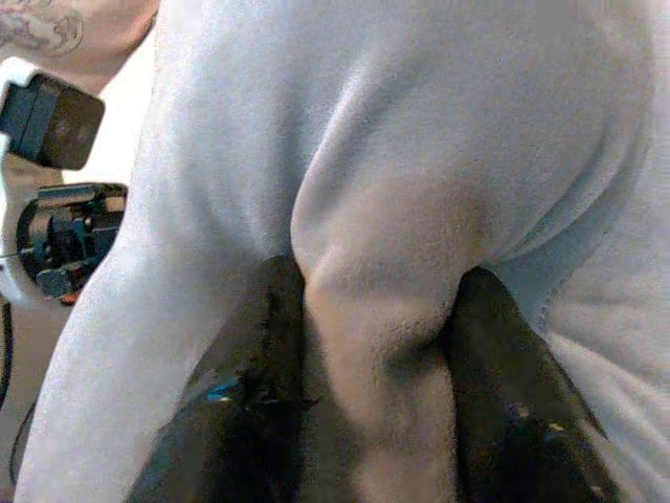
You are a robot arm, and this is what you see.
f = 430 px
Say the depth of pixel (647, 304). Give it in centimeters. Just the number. 9.6
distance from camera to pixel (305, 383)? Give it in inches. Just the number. 2.8
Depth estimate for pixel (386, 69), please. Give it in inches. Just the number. 2.9
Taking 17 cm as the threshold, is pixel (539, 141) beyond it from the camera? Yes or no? No.
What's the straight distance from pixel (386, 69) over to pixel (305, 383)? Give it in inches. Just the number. 2.2
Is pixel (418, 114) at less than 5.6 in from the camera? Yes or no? Yes.
